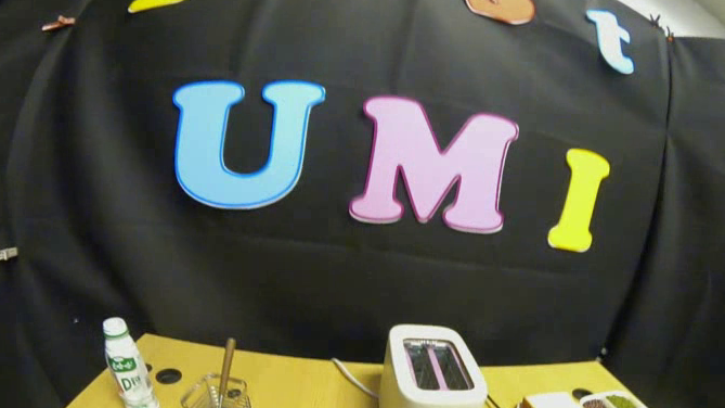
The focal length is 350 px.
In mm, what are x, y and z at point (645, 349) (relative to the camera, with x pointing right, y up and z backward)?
(880, -471, -734)

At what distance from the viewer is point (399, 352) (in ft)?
1.515

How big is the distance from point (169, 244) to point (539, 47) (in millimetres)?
1052

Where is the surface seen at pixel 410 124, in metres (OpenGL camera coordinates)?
(0.098, 0.201, -0.749)

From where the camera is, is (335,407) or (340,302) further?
(340,302)

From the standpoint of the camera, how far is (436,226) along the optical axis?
777 mm

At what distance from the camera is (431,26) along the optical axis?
0.726m

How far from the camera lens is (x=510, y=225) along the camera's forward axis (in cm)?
78.9

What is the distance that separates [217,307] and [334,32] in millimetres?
766

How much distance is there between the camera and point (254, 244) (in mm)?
750

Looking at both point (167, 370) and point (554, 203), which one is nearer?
point (167, 370)

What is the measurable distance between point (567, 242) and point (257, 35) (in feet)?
3.162

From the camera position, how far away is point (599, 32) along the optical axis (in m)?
0.750

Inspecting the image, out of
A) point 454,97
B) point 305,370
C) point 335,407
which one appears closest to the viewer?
point 335,407

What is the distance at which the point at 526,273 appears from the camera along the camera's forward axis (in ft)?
2.649

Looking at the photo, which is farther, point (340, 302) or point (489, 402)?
point (340, 302)

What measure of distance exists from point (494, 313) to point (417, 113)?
0.587m

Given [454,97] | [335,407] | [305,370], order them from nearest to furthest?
[335,407], [305,370], [454,97]

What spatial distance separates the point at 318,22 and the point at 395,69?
228 mm

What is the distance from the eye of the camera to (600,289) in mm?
834

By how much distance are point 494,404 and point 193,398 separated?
52.2 centimetres

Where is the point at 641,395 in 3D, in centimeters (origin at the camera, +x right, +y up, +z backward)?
(88.3, -64.5, -68.2)

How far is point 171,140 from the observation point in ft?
2.316
